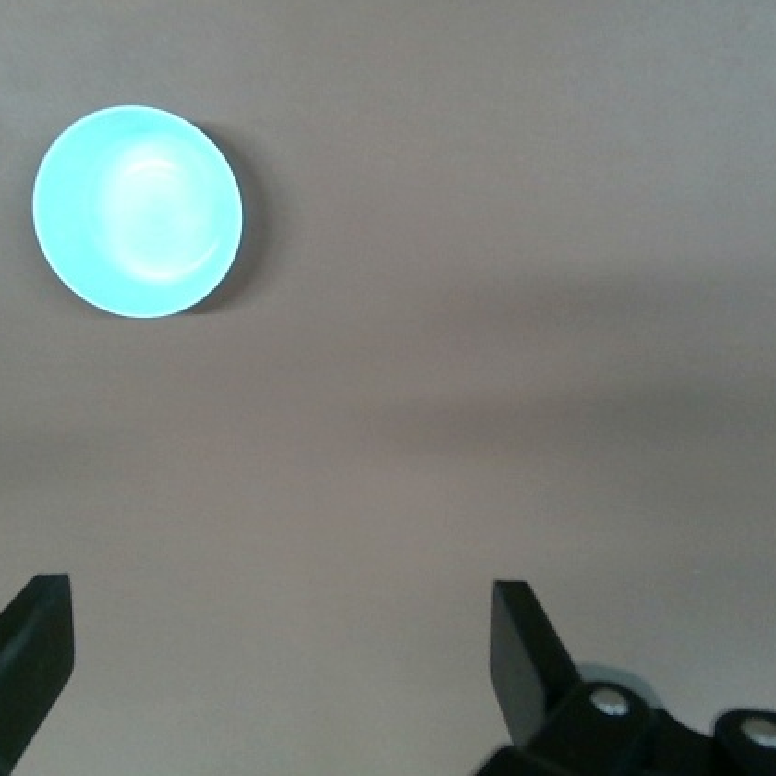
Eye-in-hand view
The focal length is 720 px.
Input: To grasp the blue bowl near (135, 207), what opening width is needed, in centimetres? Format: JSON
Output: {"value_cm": 11.8}
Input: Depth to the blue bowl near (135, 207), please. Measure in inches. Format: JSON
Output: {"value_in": 17.3}
